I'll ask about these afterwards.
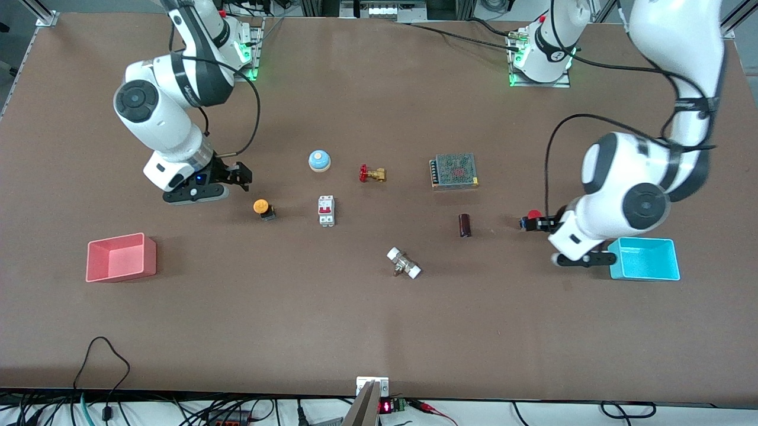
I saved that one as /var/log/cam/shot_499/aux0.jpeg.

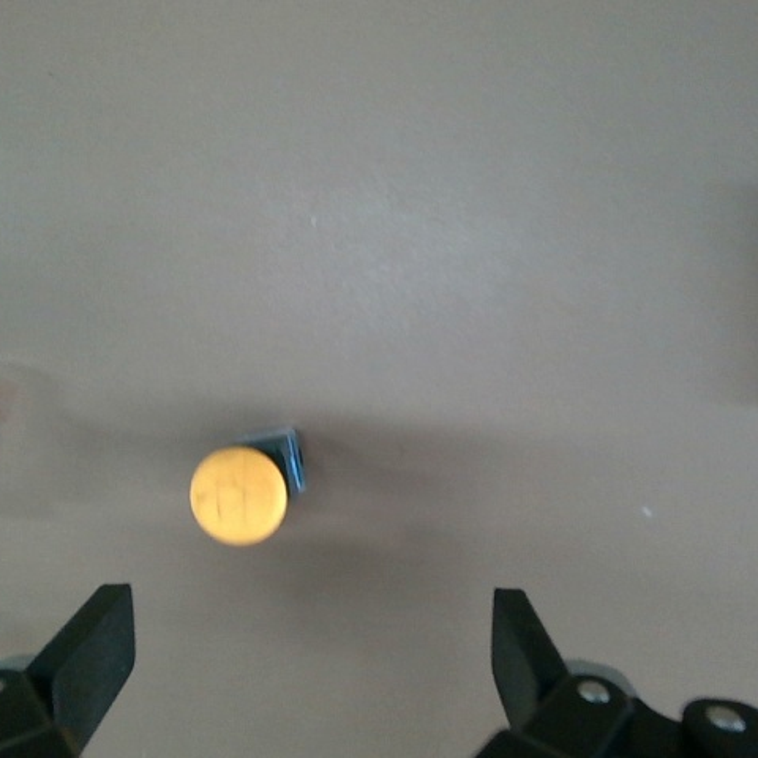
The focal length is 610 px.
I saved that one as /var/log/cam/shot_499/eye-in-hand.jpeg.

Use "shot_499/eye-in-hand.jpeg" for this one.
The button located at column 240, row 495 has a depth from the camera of 9.7 in.
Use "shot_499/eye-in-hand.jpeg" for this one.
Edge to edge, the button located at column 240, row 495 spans 1.6 in.
